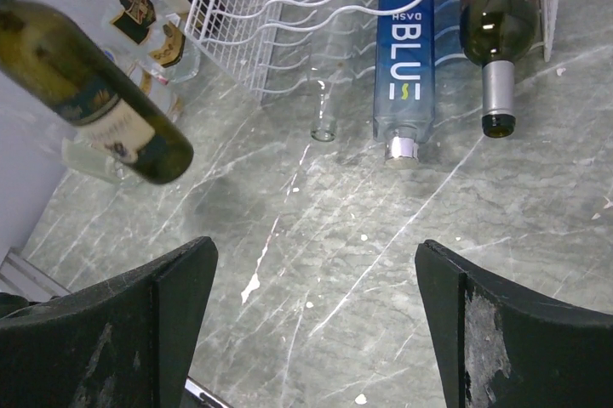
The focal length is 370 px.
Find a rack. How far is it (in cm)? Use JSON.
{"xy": [251, 33], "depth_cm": 52.1}
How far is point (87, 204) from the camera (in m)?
0.633
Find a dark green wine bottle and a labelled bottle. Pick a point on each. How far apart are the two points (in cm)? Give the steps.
Dark green wine bottle: pixel (42, 51), depth: about 30.7 cm
Labelled bottle: pixel (403, 98), depth: about 36.0 cm
Difference in the image plane: about 31.5 cm
Depth difference = 36.0 - 30.7 = 5.3 cm
Distance = sqrt(difference in the image plane^2 + depth difference^2) = sqrt(31.5^2 + 5.3^2) = 31.9 cm
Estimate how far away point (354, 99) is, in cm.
47.3
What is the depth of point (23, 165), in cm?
65.7
